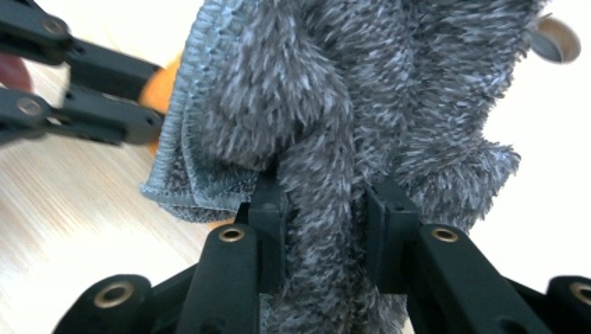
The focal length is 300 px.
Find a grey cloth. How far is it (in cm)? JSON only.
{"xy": [349, 89], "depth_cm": 8.1}
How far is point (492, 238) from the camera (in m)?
0.203
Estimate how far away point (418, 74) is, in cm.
8.3
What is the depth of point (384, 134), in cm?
8.4
